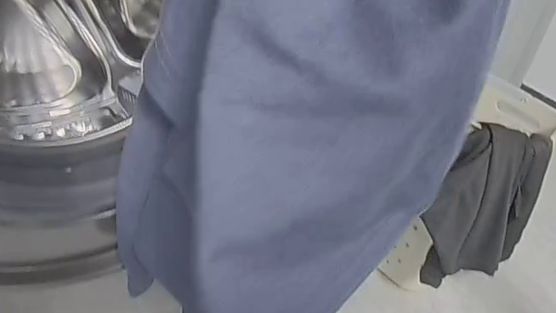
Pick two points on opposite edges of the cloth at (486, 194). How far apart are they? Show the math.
True size ≈ 23.4 cm
Edges: (447, 273), (519, 131)
Size in pixels = √((519 − 447)² + (273 − 131)²) = 159 px
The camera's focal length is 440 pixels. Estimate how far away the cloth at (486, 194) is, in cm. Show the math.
Distance from the camera = focal length × true size ÷ size in pixels = 440 × 23.4 ÷ 159 = 64.8 cm
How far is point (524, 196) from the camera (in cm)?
72.5
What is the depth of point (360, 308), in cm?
72.3
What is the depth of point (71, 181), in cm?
30.8
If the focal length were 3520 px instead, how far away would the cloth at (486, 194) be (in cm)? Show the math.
Distance from the camera = focal length × true size ÷ size in pixels = 3520 × 23.4 ÷ 159 = 518.0 cm
